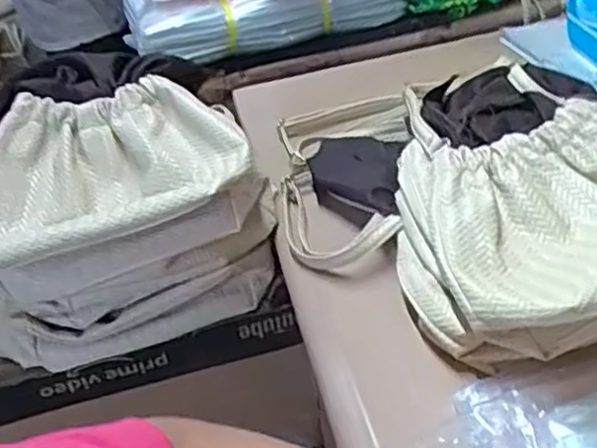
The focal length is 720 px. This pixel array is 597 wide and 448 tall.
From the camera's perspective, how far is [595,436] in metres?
0.514

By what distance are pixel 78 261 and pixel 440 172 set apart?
0.369 meters

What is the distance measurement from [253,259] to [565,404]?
0.394 meters

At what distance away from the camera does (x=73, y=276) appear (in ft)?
2.444

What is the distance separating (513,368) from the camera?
603 millimetres

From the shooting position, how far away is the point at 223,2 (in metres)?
1.288

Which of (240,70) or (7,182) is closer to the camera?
(7,182)

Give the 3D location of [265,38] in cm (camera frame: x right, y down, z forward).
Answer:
(-6.1, -34.6, 135.2)

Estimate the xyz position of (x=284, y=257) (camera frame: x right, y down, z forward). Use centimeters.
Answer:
(-1.5, 3.6, 79.0)

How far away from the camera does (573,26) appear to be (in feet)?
3.632

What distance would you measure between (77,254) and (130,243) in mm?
53

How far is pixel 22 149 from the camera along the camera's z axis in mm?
812

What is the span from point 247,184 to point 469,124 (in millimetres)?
230

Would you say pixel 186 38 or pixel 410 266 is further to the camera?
pixel 186 38

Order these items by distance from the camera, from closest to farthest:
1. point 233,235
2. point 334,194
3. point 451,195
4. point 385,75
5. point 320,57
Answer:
1. point 451,195
2. point 233,235
3. point 334,194
4. point 385,75
5. point 320,57

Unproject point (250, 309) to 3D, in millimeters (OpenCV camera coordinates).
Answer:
(-58, 102, 865)

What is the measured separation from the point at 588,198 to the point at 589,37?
54.0cm

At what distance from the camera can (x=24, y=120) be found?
79.9cm

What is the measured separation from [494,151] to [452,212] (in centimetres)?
8.1

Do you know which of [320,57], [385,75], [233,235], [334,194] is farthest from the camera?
[320,57]

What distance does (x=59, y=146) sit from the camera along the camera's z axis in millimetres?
819

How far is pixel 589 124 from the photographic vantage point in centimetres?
70.2
